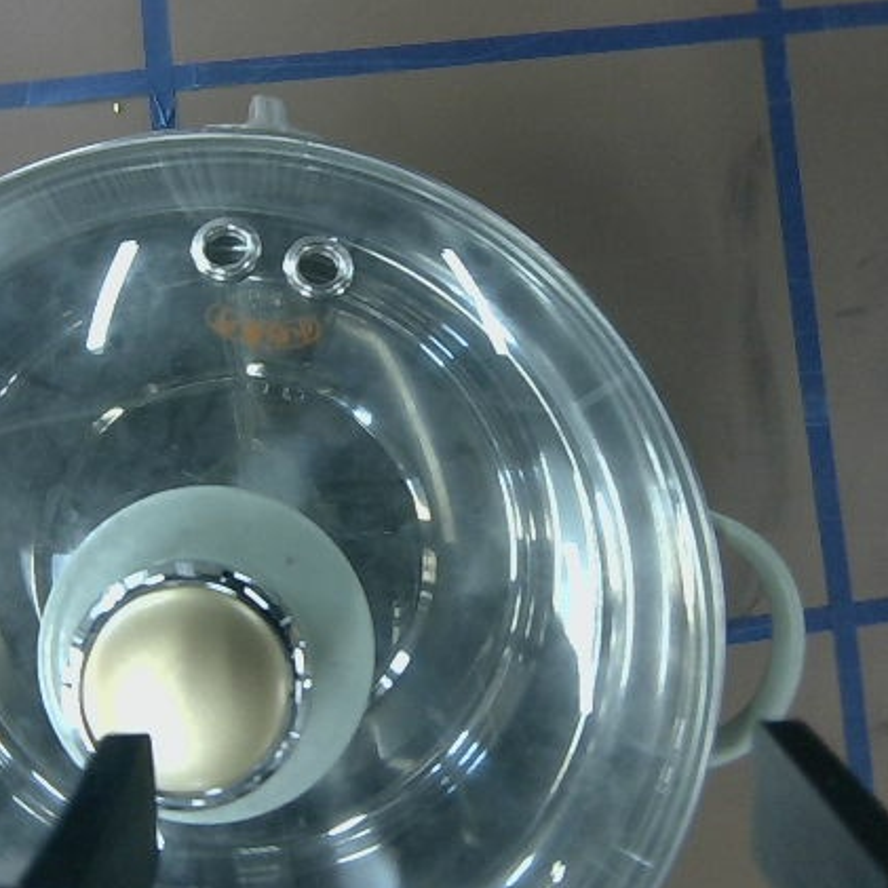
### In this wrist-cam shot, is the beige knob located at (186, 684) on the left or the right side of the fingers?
left

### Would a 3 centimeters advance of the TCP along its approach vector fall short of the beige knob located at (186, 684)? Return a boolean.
false

